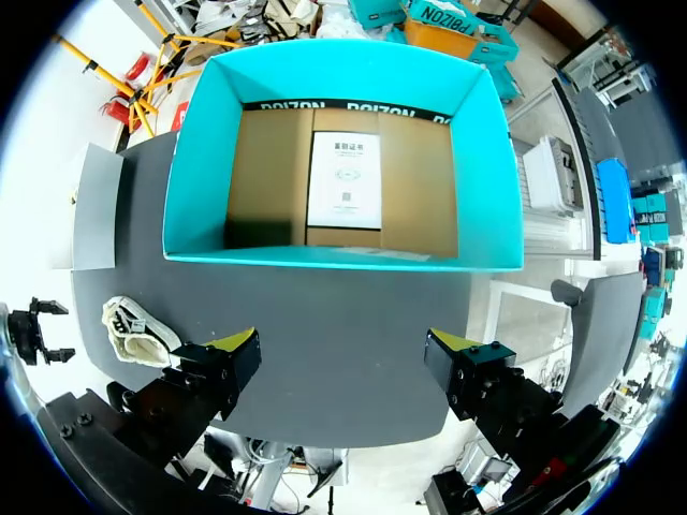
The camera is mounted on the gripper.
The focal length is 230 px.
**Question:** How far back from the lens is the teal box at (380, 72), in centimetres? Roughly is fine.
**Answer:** Roughly 24 centimetres.

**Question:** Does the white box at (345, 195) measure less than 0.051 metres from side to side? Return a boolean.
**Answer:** false

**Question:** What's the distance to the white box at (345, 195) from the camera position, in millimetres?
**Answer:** Its depth is about 346 millimetres.

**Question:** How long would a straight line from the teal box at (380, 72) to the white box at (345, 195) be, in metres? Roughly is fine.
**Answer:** It's about 0.20 metres.

